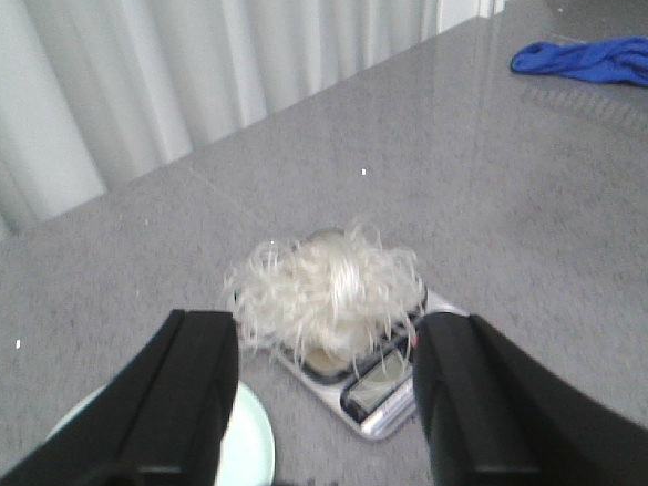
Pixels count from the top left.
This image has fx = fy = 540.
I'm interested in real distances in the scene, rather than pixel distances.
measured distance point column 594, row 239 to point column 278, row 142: 0.427 m
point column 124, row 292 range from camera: 0.573 m
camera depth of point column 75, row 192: 0.690 m
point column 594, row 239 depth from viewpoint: 0.576 m
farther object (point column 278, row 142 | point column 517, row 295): point column 278, row 142
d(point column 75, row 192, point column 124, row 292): 0.195 m
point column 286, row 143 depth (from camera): 0.770 m
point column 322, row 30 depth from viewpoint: 0.824 m
